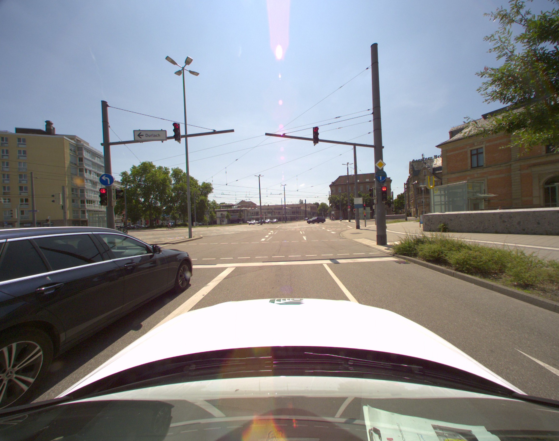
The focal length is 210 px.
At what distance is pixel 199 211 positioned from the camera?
2939 inches

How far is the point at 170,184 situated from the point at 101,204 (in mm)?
19636

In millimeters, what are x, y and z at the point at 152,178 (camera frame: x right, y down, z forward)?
(-36482, -11216, 58360)

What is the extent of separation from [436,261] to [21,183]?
3020 inches

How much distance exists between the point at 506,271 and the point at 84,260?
7.73 meters

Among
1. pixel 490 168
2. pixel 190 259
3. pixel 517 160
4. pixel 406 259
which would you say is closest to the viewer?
pixel 190 259

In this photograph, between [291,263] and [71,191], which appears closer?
[291,263]

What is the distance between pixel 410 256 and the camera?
776 cm

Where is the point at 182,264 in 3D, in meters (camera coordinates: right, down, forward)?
(-2.24, 0.99, 4.64)

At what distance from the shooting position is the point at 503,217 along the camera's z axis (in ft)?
40.1

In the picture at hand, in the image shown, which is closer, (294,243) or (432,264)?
(432,264)

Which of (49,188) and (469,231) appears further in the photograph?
(49,188)

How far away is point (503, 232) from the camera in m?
12.2

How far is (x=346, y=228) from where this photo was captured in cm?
2672

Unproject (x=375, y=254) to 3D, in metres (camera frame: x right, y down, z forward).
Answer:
(3.88, 1.46, 8.78)

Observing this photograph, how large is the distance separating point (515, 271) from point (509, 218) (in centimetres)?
1049

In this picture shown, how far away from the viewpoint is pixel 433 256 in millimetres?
6631

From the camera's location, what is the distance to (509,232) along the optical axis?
39.4 ft

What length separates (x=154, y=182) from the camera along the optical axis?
5681cm

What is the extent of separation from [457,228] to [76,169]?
77.3m

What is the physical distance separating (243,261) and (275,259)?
3.90 feet

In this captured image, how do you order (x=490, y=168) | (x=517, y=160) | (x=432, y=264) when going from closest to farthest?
(x=432, y=264) < (x=517, y=160) < (x=490, y=168)

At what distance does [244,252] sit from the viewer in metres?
9.90
